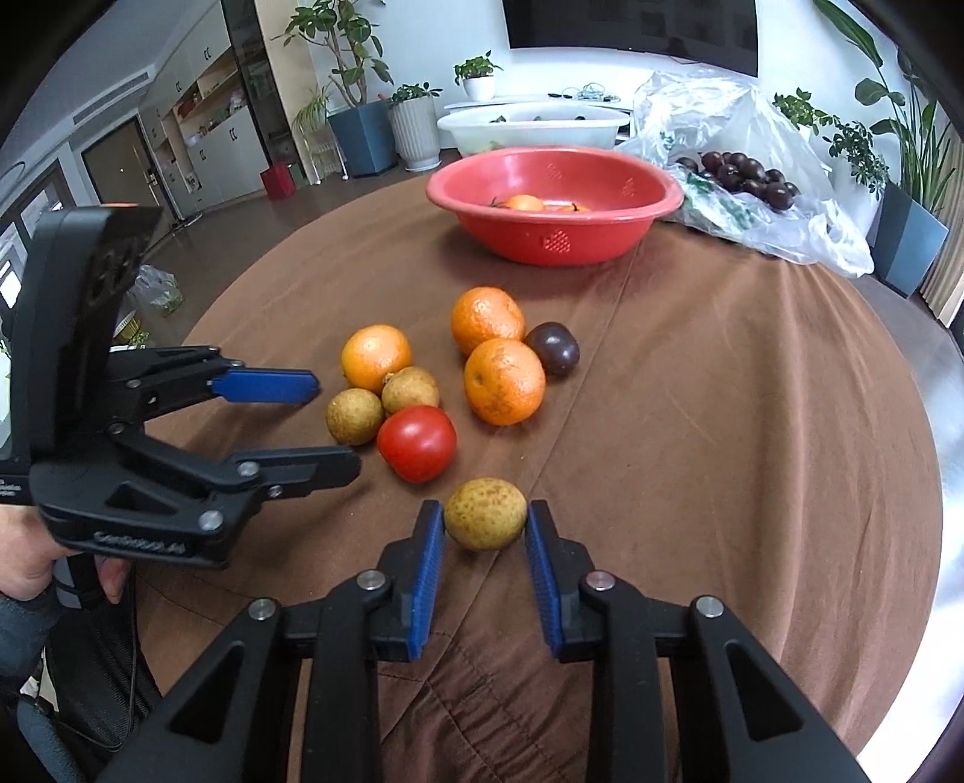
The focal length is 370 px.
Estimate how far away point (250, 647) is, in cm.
5.0
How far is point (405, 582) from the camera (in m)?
0.077
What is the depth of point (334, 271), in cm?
29.0
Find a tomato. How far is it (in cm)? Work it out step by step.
Pixel: (416, 441)
Opposite edges: (395, 413), (443, 470)
Size in pixels = sqrt((443 - 395)^2 + (470 - 413)^2) = 75 px
Real size: about 3.0 cm
Distance = focal length * real size / size in pixels = 370 * 3.0 / 75 = 14.8 cm
